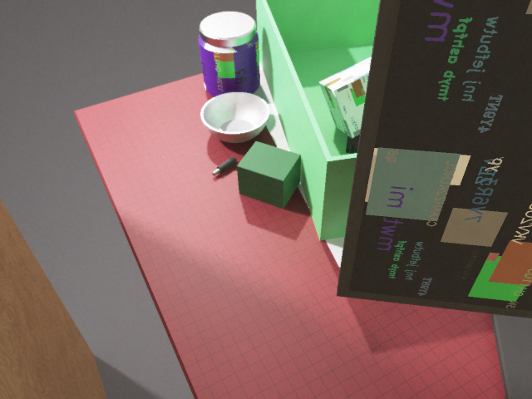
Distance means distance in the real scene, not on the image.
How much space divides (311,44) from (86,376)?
732mm

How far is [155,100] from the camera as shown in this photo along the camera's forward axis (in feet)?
2.458

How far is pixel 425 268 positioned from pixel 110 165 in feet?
1.439

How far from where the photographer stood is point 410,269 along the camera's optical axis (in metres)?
0.371

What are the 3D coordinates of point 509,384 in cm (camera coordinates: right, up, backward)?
(21.1, -16.1, -43.0)

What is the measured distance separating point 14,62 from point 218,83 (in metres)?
1.739

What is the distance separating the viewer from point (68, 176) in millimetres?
1601

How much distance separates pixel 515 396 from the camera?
423mm

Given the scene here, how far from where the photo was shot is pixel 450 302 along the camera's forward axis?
0.395 meters

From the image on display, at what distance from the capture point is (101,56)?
2110 millimetres

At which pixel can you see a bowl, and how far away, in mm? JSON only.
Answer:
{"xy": [235, 116], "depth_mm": 706}

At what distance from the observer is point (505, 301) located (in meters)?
0.382

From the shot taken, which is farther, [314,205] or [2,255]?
[2,255]

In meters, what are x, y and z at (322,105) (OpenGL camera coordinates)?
(0.083, 0.138, -0.726)

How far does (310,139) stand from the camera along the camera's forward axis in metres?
0.527

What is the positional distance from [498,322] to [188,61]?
1.819 m

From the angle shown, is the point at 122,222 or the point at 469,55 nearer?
the point at 469,55

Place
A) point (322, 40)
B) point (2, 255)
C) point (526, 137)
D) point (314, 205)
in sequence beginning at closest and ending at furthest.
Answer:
point (526, 137)
point (314, 205)
point (2, 255)
point (322, 40)

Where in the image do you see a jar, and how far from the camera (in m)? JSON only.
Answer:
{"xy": [229, 53], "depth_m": 0.681}
